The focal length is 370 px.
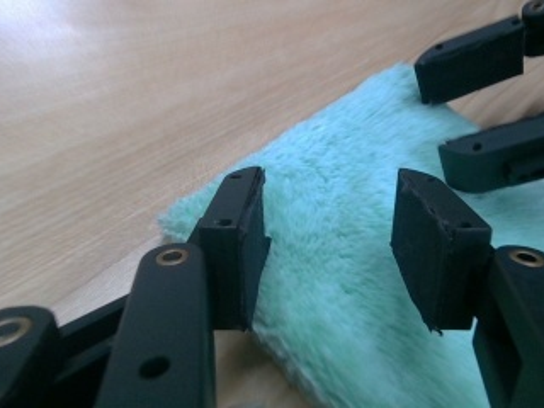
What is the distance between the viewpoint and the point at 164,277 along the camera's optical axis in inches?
2.60

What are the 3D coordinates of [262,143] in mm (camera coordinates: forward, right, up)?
(147, -3, 24)

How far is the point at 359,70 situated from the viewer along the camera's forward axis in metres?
0.18

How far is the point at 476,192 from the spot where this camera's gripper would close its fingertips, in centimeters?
5.4

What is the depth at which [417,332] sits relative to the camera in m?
0.10

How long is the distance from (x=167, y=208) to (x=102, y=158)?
1.16 inches

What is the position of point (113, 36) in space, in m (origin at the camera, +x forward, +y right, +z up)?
(0.163, -0.067, 0.071)

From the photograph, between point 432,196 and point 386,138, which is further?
point 386,138

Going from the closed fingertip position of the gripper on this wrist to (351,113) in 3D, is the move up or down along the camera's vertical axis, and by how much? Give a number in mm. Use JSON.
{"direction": "up", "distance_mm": 45}

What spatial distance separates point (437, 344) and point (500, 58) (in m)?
0.11

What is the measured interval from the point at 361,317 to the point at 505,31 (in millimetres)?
115

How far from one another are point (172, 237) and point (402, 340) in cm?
7.1

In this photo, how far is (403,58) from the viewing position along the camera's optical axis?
191 millimetres

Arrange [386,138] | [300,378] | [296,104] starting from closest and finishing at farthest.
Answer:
1. [300,378]
2. [386,138]
3. [296,104]

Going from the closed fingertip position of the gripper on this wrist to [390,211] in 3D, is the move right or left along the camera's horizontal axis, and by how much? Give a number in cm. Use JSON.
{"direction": "right", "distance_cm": 1.7}

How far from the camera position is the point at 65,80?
0.483ft

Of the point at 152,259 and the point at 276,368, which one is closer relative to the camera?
the point at 152,259

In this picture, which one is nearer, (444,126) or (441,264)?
(441,264)

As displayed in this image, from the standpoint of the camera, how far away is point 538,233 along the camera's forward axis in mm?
129

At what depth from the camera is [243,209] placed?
8.0cm

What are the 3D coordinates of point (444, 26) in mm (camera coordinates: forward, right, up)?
(214, 105, 108)

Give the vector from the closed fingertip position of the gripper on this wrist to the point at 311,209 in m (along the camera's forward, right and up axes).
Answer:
(0.002, -0.008, 0.006)

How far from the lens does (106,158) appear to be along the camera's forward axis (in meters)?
0.13

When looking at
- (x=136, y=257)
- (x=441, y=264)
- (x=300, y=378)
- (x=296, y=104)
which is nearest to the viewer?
(x=441, y=264)

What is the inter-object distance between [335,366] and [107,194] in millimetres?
89

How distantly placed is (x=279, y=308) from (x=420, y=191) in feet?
0.15

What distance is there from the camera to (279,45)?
17.9 centimetres
